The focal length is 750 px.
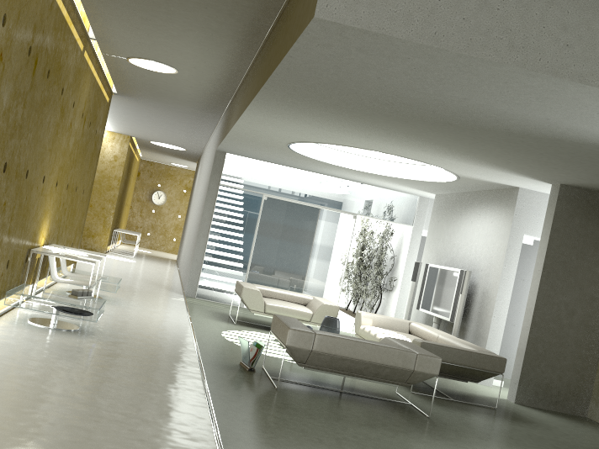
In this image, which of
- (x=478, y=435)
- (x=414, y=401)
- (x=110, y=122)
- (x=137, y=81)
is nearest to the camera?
(x=478, y=435)

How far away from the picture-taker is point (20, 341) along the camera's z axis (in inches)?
249

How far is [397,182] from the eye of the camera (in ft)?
41.8

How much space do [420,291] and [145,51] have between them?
594 cm

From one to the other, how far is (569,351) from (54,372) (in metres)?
6.33

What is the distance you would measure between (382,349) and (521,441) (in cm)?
150

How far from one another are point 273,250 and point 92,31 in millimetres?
5941

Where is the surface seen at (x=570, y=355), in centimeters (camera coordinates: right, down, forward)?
(328, 158, 923)

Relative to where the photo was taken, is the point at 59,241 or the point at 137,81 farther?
the point at 137,81

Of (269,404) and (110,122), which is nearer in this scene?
(269,404)

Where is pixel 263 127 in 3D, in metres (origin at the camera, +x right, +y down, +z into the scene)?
(-0.46, -1.24, 9.51)

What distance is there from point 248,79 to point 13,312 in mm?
3821

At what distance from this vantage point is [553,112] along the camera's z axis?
18.9 ft

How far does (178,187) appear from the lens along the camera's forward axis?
2823 cm

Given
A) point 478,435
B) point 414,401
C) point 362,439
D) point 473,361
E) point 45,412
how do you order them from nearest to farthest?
point 45,412
point 362,439
point 478,435
point 414,401
point 473,361

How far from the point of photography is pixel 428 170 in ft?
37.9

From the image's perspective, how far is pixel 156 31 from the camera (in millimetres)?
8159

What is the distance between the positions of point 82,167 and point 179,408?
6.85 m

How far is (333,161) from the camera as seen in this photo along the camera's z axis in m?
11.9

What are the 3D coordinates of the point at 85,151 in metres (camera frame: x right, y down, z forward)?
(-3.26, -1.11, 11.20)

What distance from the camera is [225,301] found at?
13503 mm

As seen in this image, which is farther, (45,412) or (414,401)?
(414,401)

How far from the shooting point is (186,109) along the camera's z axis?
1341cm
